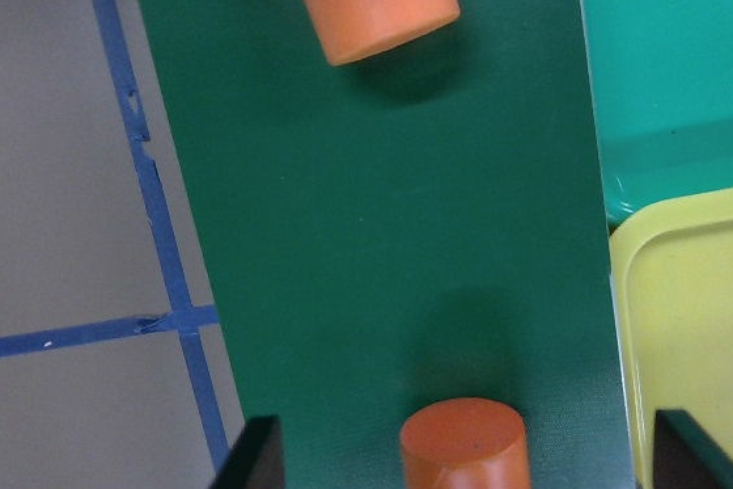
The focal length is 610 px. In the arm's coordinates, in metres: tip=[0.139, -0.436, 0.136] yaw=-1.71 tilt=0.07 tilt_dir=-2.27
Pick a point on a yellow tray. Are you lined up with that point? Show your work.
Yellow tray: at (725, 272)
Going straight down, the gripper lands at: (438, 330)
Gap right in the image ~ 0.151 m
Gap up in the image ~ 0.000 m
Image right, in the arm's axes = (cos(yaw), sin(yaw)) = (cos(-1.71), sin(-1.71)) = (-0.139, -0.990)
Image up, in the arm's axes = (-sin(yaw), cos(yaw)) = (0.990, -0.139)
Move = gap right * image right + gap up * image up = 0.151 * (-0.139, -0.990) + 0.000 * (0.990, -0.139) = (-0.021, -0.149) m
Goal = tip + move = (0.139, -0.436) + (-0.021, -0.149) = (0.118, -0.585) m
Distance to move = sqrt((-0.021)**2 + (-0.149)**2) = 0.150 m
Lined up (within 0.02 m)? 0.150 >= 0.02, so no
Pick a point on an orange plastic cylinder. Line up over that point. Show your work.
Orange plastic cylinder: at (464, 446)
Going straight down, the gripper lands at: (438, 330)
Gap right in the image ~ 0.005 m
Gap up in the image ~ -0.029 m
Image right, in the arm's axes = (cos(yaw), sin(yaw)) = (cos(-1.71), sin(-1.71)) = (-0.139, -0.990)
Image up, in the arm's axes = (-sin(yaw), cos(yaw)) = (0.990, -0.139)
Move = gap right * image right + gap up * image up = 0.005 * (-0.139, -0.990) + (-0.029) * (0.990, -0.139) = (-0.029, -0.001) m
Goal = tip + move = (0.139, -0.436) + (-0.029, -0.001) = (0.110, -0.437) m
Distance to move = sqrt((-0.029)**2 + (-0.001)**2) = 0.029 m
Lined up before moving (within 0.02 m)? 0.029 >= 0.02, so no
